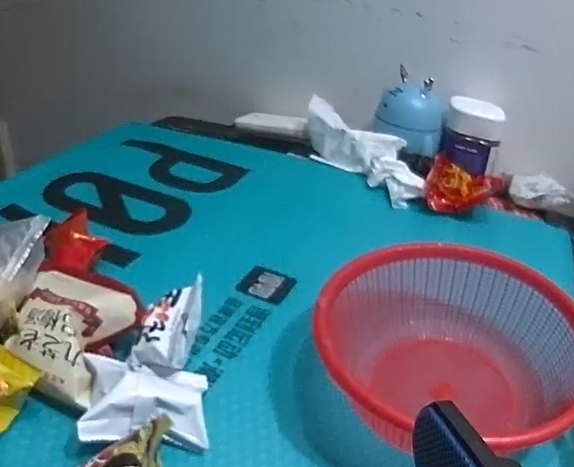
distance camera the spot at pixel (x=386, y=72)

61.7 cm

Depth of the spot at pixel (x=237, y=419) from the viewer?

28.6 cm

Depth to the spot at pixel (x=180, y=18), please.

68.7 cm

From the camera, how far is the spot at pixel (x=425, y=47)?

58.4 cm

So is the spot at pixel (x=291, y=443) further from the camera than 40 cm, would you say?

No

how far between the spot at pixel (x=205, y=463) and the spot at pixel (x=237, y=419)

3.7 cm

